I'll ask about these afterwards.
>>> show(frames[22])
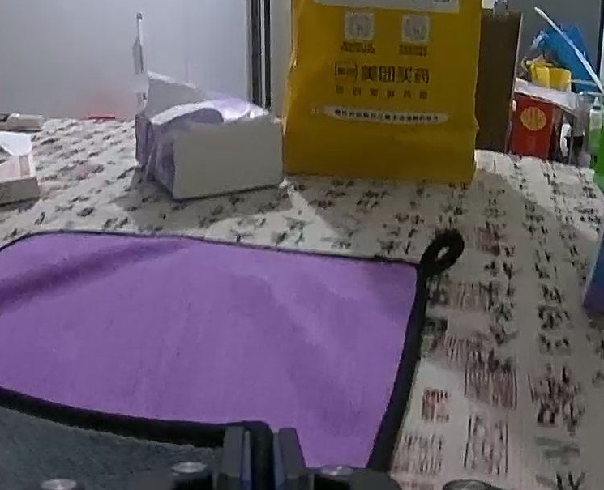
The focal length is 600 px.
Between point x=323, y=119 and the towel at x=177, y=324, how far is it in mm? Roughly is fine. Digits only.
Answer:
283
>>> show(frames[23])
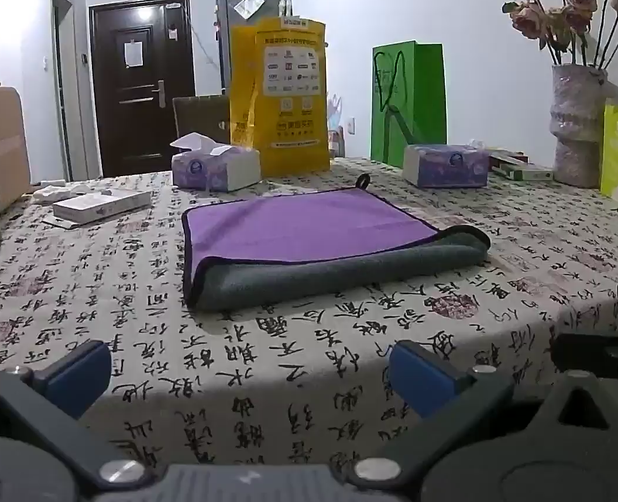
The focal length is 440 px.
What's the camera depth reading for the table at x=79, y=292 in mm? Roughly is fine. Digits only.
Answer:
364
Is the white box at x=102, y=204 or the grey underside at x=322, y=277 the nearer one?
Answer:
grey underside
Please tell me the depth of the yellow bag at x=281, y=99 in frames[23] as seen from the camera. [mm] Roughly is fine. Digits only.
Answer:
782
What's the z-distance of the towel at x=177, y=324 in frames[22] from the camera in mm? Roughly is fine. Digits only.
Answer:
305
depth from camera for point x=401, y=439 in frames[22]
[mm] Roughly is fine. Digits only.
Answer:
234
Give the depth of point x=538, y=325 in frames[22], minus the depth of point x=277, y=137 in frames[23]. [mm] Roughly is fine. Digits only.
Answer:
-493
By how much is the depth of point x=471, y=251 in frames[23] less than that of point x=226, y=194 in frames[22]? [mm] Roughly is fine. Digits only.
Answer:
97
